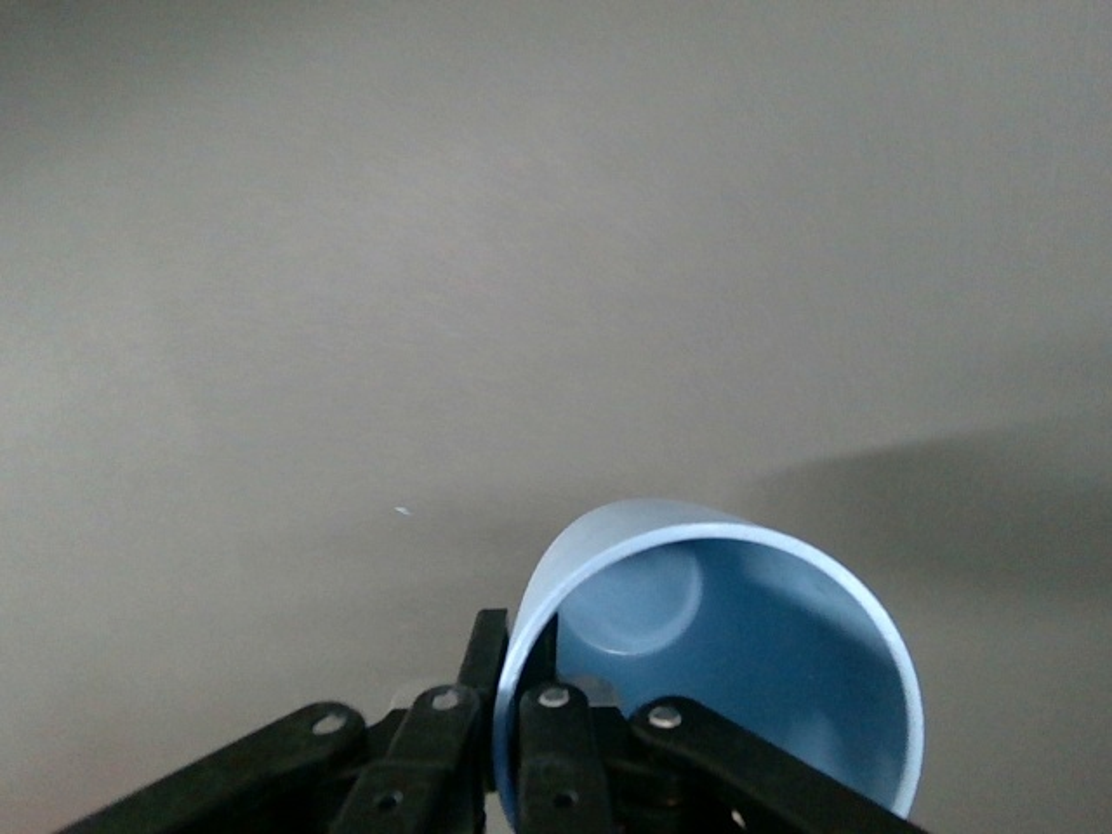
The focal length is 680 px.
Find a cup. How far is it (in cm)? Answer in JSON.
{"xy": [730, 661], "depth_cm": 19.4}
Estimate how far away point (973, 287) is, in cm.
26.9
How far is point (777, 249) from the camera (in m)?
0.291
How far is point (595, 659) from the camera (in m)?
0.211
